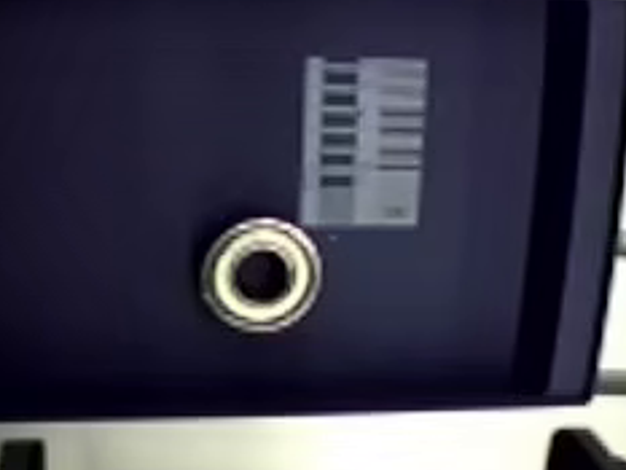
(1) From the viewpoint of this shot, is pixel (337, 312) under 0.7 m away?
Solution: yes
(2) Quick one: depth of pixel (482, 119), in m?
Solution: Maybe 0.306 m.
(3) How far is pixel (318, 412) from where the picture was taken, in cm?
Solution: It's 29.8 cm away.
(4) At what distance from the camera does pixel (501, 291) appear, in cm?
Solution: Depth: 32.4 cm.
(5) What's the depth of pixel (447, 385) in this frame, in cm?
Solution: 32.4 cm.
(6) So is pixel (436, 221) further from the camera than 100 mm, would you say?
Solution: yes
